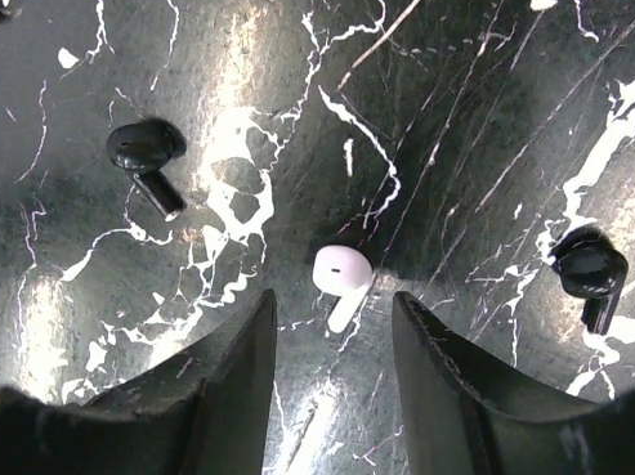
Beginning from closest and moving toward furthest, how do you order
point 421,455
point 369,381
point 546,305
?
point 421,455
point 546,305
point 369,381

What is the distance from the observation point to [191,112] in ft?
0.51

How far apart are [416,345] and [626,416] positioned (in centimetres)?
6.9

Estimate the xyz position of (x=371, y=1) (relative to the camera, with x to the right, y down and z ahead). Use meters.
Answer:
(0.014, -0.062, 0.132)

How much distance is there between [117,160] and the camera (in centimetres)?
15.1

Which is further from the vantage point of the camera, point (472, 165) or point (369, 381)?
point (369, 381)

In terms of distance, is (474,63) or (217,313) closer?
(474,63)

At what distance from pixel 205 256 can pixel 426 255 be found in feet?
0.24

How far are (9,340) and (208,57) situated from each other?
144 millimetres

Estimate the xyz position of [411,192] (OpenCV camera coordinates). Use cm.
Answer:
(2.8, -1.3, 15.0)

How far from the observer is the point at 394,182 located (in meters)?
0.15

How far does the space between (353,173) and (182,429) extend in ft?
0.33

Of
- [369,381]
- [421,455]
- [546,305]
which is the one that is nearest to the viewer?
[421,455]

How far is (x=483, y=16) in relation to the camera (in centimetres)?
12.8

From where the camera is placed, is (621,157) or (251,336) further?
(621,157)

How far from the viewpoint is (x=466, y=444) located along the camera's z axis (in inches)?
2.39

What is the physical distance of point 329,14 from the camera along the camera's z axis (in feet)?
0.45

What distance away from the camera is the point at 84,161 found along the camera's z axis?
16.8 centimetres

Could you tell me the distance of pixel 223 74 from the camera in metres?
0.15

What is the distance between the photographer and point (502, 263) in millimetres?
153

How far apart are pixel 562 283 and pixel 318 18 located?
4.09 inches

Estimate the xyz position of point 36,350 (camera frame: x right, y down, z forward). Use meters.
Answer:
(-0.112, 0.045, 0.205)

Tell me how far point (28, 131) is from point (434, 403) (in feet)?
0.51
